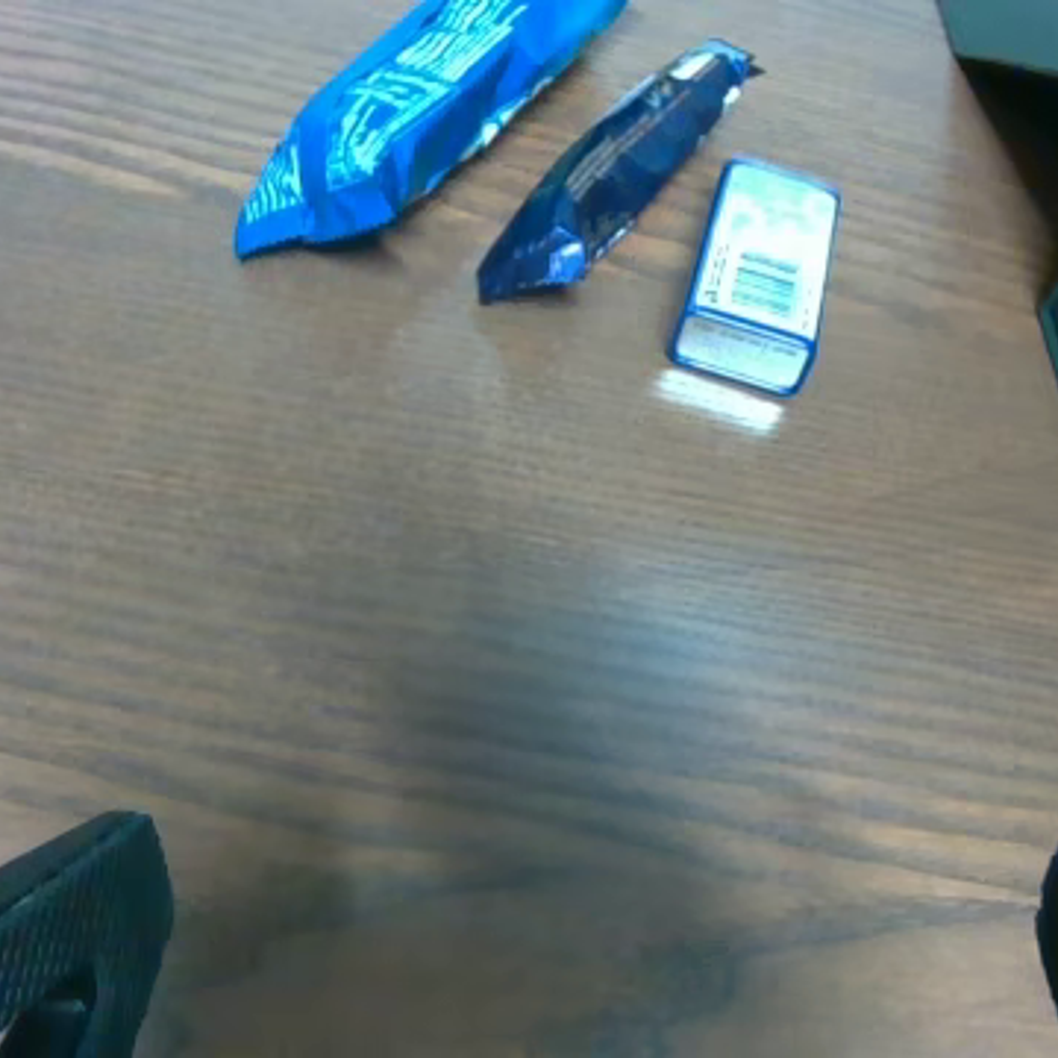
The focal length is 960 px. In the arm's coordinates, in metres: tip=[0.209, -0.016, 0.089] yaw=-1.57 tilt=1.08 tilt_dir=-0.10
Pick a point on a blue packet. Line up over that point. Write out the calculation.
Blue packet: pixel (456, 69)
Where the gripper would land: (485, 1018)
Gap right in the picture ≈ -0.032 m
Gap up in the picture ≈ 0.241 m
Picture right, in the arm's axes = (cos(yaw), sin(yaw)) = (cos(-1.57), sin(-1.57)) = (0.001, -1.000)
Picture up, in the arm's axes = (-sin(yaw), cos(yaw)) = (1.000, 0.001)
Move = gap right × picture right + gap up × picture up = -0.032 × (0.001, -1.000) + 0.241 × (1.000, 0.001) = (0.241, 0.032) m
New position = tip + move = (0.209, -0.016) + (0.241, 0.032) = (0.450, 0.016) m
Distance to move = √(0.241² + 0.032²) = 0.243 m
Lined up to begin with (within 0.02 m)? 0.243 ≥ 0.02, so no
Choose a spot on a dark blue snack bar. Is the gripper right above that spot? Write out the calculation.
Dark blue snack bar: pixel (601, 186)
Where the gripper would land: (485, 1018)
Gap right in the picture ≈ 0.014 m
Gap up in the picture ≈ 0.215 m
Picture right, in the arm's axes = (cos(yaw), sin(yaw)) = (cos(-1.57), sin(-1.57)) = (0.001, -1.000)
Picture up, in the arm's axes = (-sin(yaw), cos(yaw)) = (1.000, 0.001)
Move = gap right × picture right + gap up × picture up = 0.014 × (0.001, -1.000) + 0.215 × (1.000, 0.001) = (0.215, -0.014) m
New position = tip + move = (0.209, -0.016) + (0.215, -0.014) = (0.424, -0.030) m
Distance to move = √(0.215² + (-0.014)²) = 0.215 m
Lined up (within 0.02 m)? 0.215 ≥ 0.02, so no
